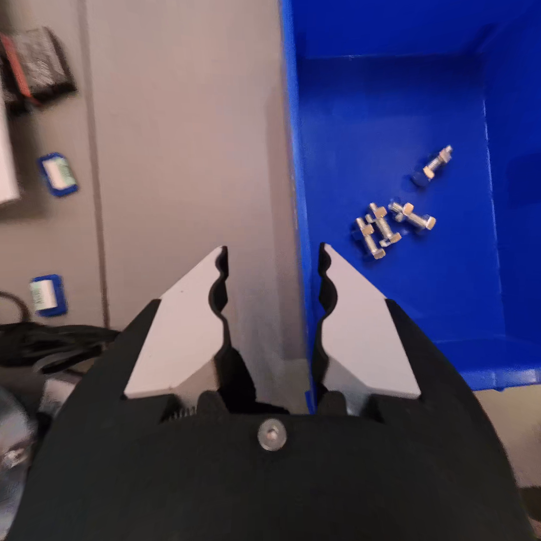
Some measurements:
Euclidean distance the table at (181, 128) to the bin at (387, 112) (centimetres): 18.7
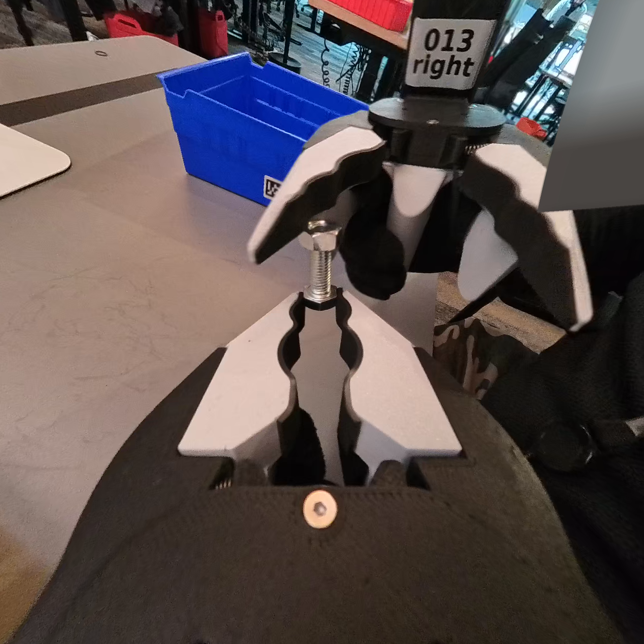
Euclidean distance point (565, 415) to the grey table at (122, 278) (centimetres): 37.0
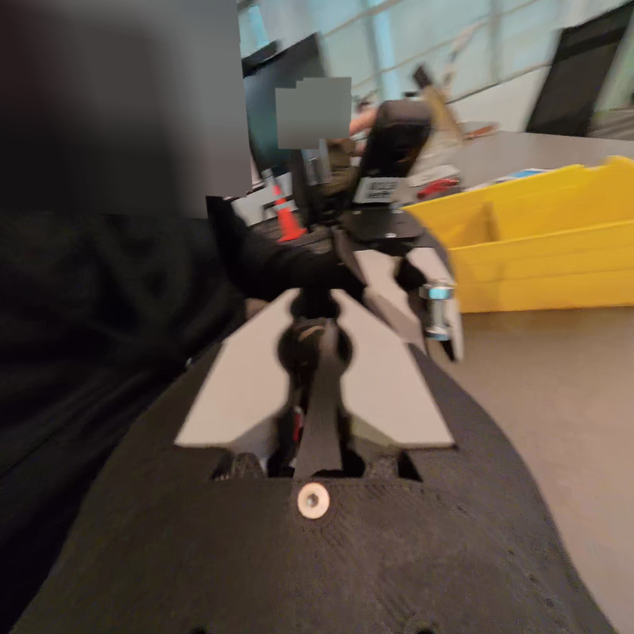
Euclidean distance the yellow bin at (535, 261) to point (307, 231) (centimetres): 340.5
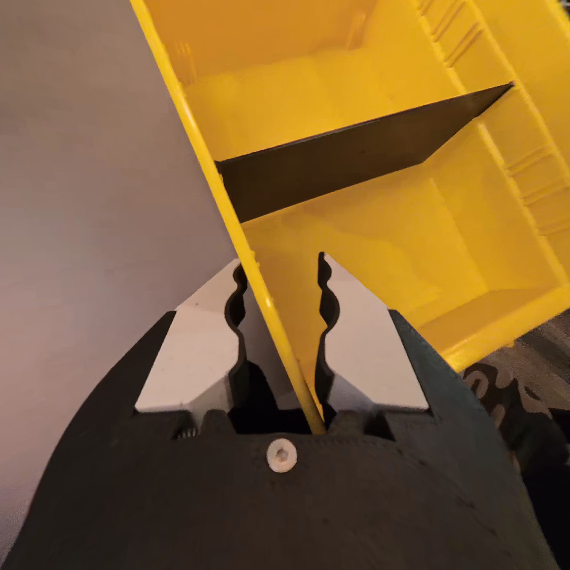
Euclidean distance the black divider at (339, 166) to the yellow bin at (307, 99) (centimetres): 9.4
